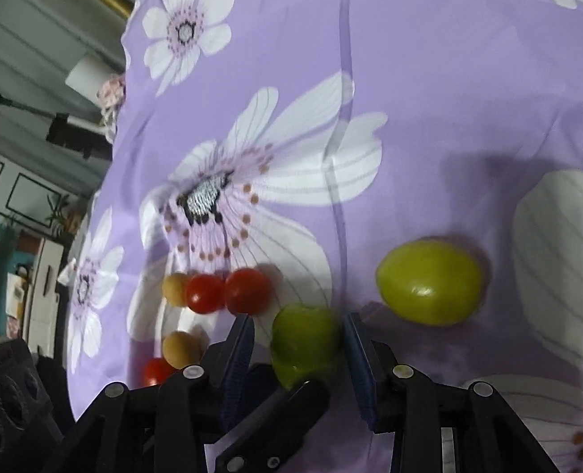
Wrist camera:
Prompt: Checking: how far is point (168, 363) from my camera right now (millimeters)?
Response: 160

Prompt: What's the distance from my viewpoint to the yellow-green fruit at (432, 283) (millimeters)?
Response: 89

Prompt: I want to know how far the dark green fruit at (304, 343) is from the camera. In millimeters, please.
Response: 104

